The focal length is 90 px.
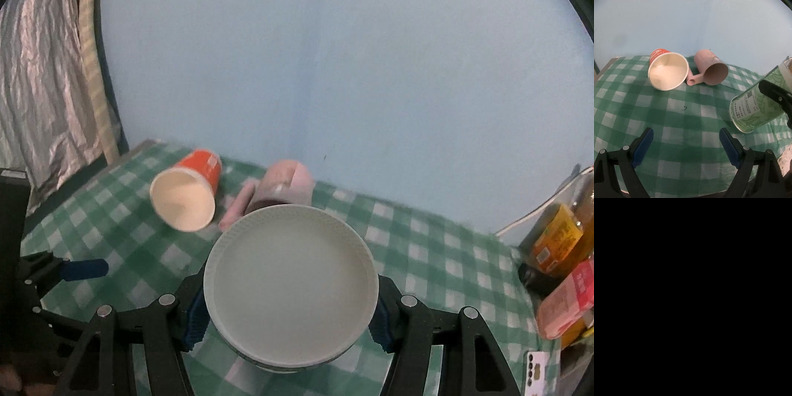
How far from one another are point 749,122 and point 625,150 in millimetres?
179

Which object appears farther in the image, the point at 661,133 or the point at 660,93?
the point at 660,93

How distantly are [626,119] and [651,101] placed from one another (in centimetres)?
6.6

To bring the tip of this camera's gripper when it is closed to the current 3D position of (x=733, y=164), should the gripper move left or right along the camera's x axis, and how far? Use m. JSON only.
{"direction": "right", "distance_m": 0.049}

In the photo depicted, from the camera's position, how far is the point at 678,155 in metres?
0.132

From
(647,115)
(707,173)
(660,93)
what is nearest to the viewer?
(707,173)

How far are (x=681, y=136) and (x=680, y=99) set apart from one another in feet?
0.269

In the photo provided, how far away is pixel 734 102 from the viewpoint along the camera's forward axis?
172 millimetres

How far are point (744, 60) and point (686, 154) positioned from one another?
1.444 ft

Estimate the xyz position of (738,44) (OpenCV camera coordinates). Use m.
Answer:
(0.188, -0.224, 0.302)

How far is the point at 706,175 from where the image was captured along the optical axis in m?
0.117

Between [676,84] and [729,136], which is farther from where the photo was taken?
[676,84]

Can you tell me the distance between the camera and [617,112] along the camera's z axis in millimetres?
146

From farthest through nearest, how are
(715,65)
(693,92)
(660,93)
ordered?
1. (715,65)
2. (693,92)
3. (660,93)

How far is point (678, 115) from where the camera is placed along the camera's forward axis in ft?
0.581

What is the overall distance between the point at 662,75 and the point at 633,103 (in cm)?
9.4

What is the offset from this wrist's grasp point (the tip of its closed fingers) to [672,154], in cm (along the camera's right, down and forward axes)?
(-2.2, 5.0, 0.2)

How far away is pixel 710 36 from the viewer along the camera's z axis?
28.1cm

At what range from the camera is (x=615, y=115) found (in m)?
0.142

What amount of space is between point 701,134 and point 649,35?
1.127 ft

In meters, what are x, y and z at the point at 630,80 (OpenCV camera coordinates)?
(-0.164, -0.051, 0.205)

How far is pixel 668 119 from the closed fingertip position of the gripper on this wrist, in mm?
52

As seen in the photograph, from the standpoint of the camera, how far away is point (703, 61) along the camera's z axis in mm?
227

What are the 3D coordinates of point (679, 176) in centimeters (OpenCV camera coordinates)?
(-1.8, 12.3, 11.0)

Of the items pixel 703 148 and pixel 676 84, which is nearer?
pixel 703 148

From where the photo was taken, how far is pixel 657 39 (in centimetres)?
26.6

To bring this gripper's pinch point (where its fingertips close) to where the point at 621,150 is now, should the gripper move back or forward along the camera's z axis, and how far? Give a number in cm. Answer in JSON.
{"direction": "back", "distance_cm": 7.5}
